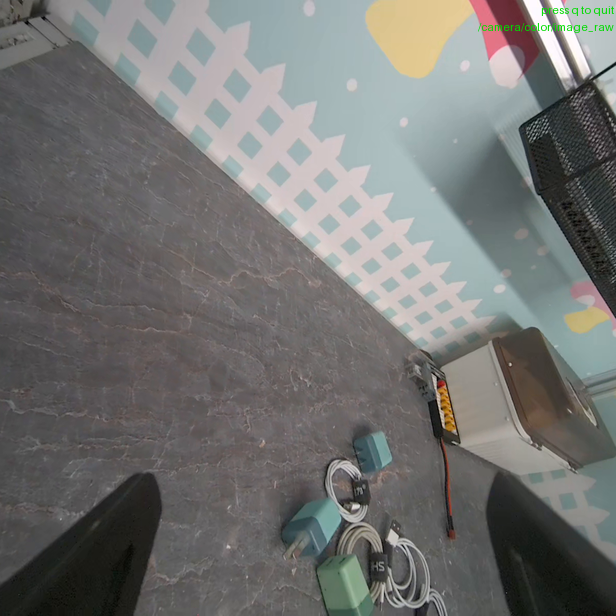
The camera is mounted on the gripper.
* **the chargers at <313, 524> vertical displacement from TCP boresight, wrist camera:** 22.9 cm down
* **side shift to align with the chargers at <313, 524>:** 0.5 cm to the left
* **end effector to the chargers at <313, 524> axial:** 13.3 cm
